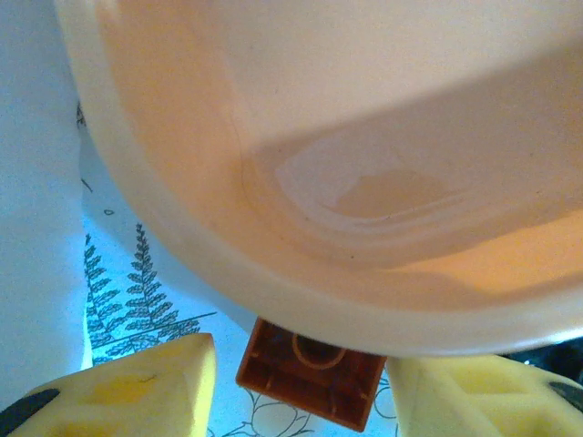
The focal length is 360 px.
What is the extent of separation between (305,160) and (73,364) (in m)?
0.10

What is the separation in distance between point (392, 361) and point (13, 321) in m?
0.12

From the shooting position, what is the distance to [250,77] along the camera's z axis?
0.11 m

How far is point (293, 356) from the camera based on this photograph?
0.281ft

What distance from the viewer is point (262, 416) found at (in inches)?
4.10

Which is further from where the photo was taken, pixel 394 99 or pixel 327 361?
pixel 394 99

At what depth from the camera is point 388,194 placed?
0.354 feet

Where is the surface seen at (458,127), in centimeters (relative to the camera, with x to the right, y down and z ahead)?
(5.1, -2.9, 11.0)

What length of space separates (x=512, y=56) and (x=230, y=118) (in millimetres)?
91

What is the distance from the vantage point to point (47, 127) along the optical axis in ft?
0.39

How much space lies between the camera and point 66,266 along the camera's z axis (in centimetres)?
11.2

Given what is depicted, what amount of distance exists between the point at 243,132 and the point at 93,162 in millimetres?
51

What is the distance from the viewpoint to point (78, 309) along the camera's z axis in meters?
0.11

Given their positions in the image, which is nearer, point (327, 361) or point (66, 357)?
point (327, 361)

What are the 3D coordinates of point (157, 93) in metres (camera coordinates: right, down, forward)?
(-0.024, -0.022, 0.062)

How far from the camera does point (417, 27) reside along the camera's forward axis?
0.376 feet

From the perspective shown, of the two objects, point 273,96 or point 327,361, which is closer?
point 327,361
